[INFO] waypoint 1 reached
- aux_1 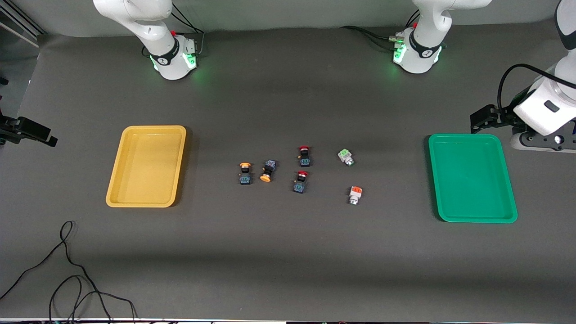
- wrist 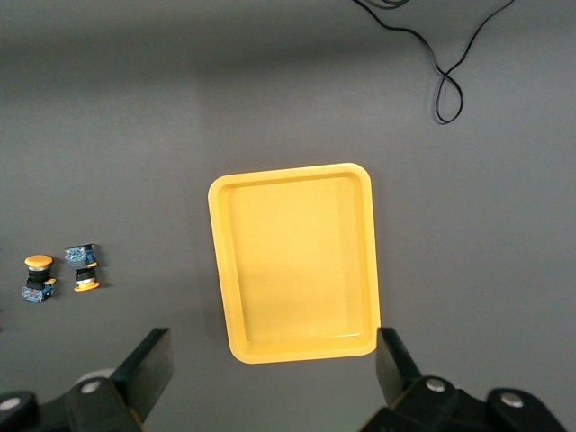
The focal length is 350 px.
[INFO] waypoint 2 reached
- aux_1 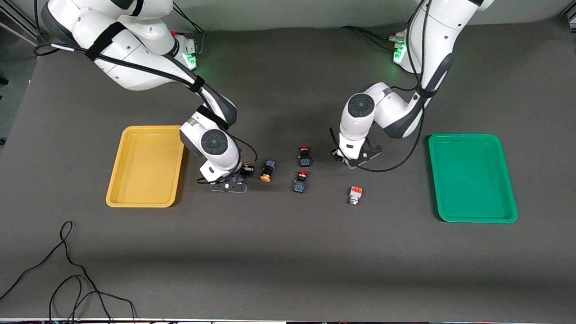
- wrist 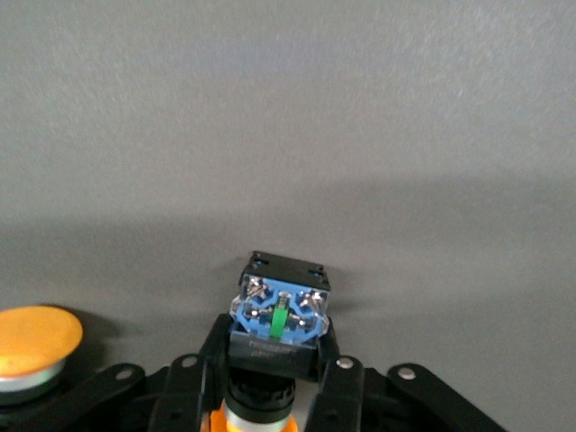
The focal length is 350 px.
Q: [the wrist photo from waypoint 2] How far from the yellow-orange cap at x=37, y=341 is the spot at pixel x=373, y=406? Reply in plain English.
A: Taking depth into account, the spot at pixel x=373, y=406 and the yellow-orange cap at x=37, y=341 are 0.127 m apart.
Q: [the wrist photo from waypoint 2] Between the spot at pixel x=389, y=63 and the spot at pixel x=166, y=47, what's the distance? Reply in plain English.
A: distance from the spot at pixel x=389, y=63 to the spot at pixel x=166, y=47 is roughly 0.088 m
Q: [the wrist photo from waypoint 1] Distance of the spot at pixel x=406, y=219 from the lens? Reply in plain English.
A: By my estimate, the spot at pixel x=406, y=219 is 0.594 m from the camera.
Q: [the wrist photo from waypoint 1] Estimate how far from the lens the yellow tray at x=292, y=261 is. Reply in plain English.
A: In camera coordinates, the yellow tray at x=292, y=261 has a depth of 0.612 m.
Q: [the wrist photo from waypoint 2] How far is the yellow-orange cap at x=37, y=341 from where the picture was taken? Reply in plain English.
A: The range from the camera to the yellow-orange cap at x=37, y=341 is 0.134 m.
